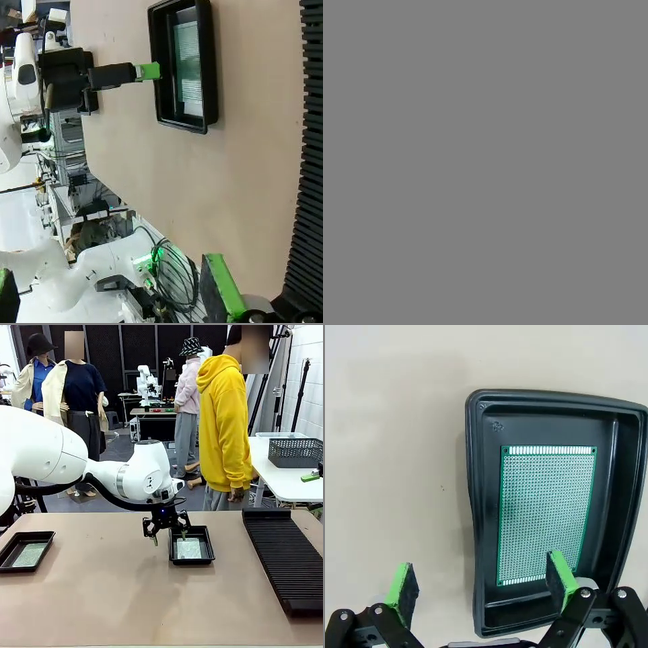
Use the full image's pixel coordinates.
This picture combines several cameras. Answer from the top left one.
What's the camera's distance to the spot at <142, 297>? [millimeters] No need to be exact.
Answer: Approximately 1199 millimeters.
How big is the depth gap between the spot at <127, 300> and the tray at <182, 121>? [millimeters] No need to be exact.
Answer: Approximately 812 millimeters.
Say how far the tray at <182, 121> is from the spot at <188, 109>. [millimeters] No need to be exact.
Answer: Approximately 28 millimeters.
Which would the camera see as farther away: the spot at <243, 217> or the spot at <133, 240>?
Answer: The spot at <133, 240>.
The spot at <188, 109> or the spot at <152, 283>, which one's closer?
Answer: The spot at <188, 109>.
